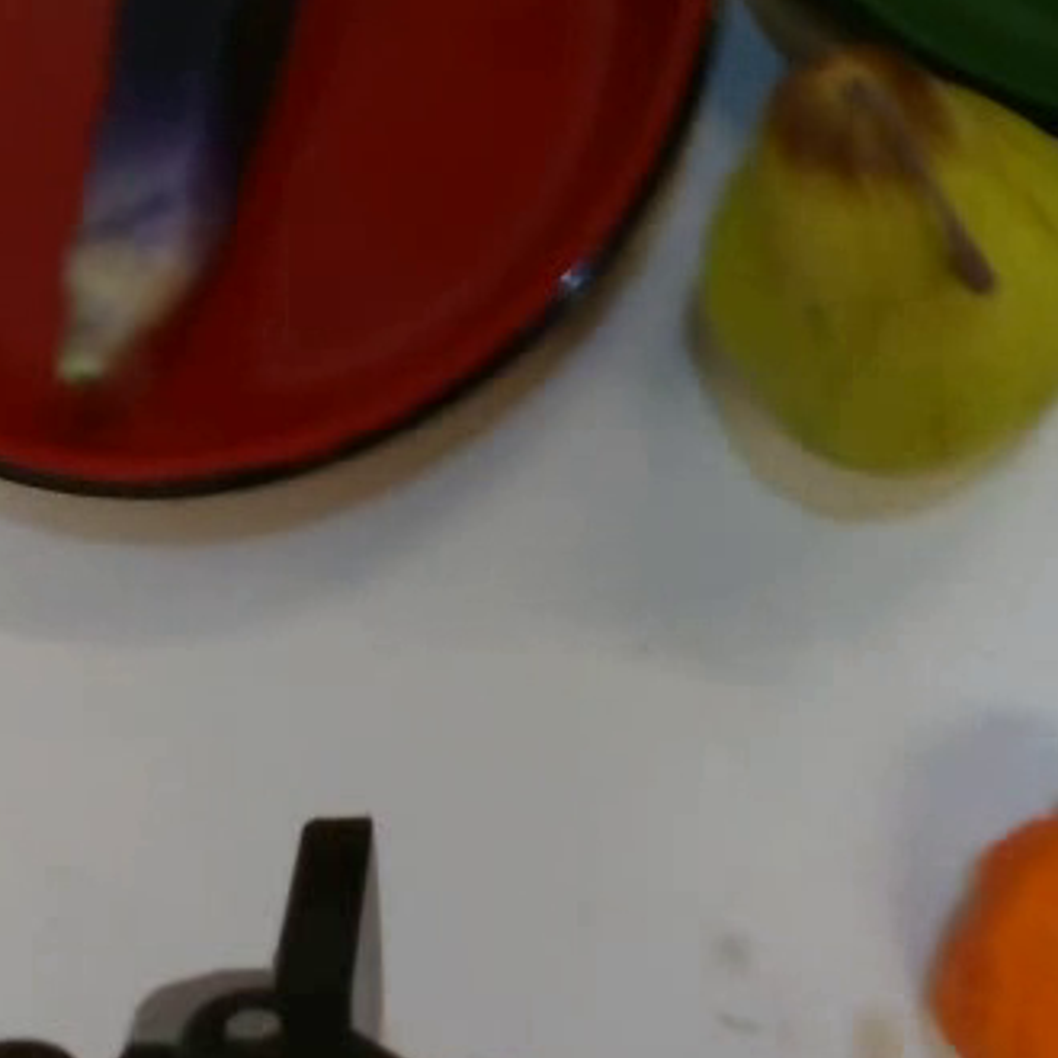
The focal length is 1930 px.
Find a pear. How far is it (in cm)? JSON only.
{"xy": [908, 251], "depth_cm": 33.5}
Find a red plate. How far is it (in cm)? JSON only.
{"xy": [501, 33], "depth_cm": 44.9}
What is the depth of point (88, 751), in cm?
43.8
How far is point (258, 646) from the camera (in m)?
0.434
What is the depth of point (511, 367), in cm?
40.4
